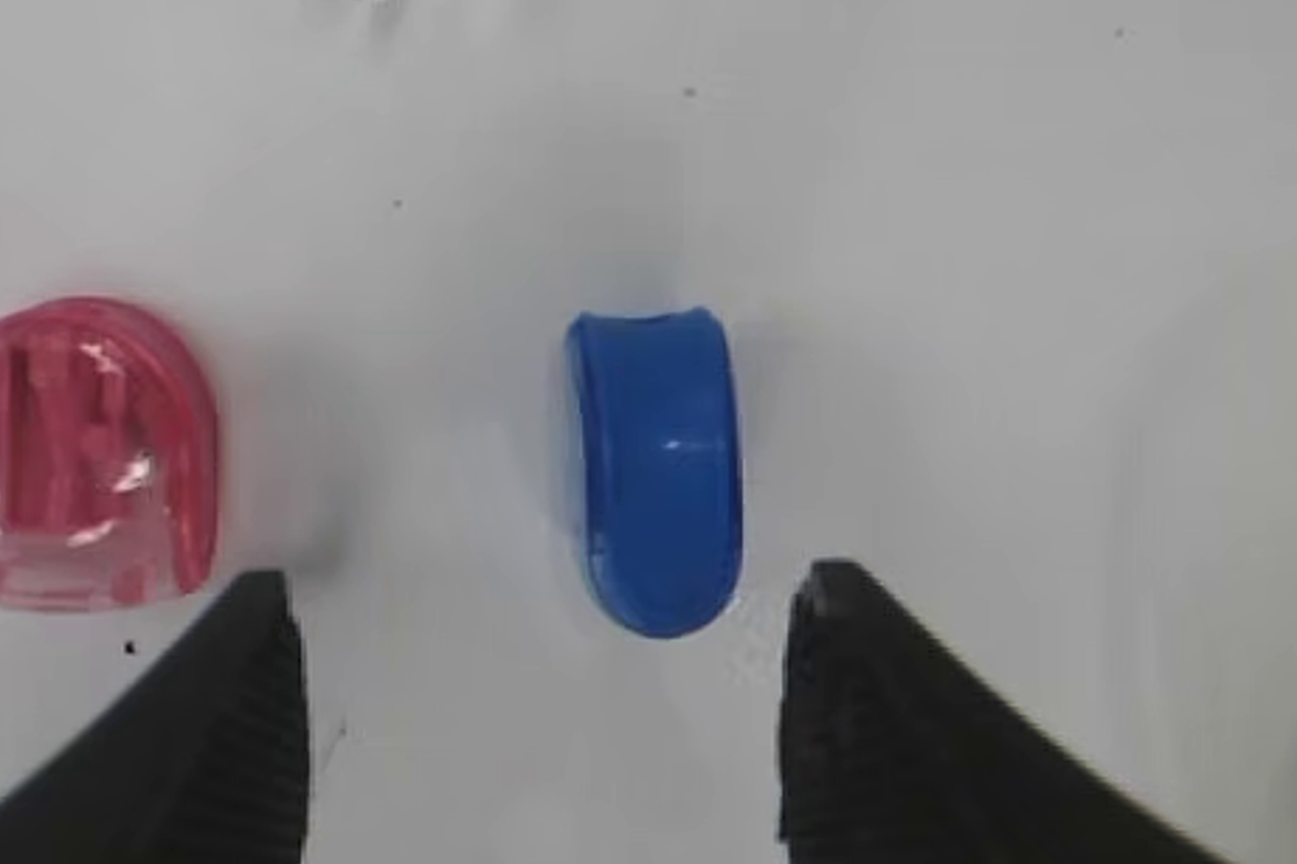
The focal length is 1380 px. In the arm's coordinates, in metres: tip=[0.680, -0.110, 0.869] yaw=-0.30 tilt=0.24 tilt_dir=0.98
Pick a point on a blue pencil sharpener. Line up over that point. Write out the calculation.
Blue pencil sharpener: at (656, 468)
Where the gripper would land: (490, 390)
Error right in the picture ≈ 0.018 m
Error up in the picture ≈ -0.001 m
Picture right, in the arm's axes = (cos(yaw), sin(yaw)) = (cos(-0.30), sin(-0.30)) = (0.955, -0.296)
Picture up, in the arm's axes = (-sin(yaw), cos(yaw)) = (0.296, 0.955)
Move = error right * picture right + error up * picture up = 0.018 * (0.955, -0.296) + (-0.001) * (0.296, 0.955) = (0.017, -0.006) m
Target = tip + move = (0.680, -0.110) + (0.017, -0.006) = (0.697, -0.116) m
Length of the move = sqrt(0.017^2 + (-0.006)^2) = 0.018 m
Lined up before moving (within 0.02 m)? 0.018 < 0.02, so yes
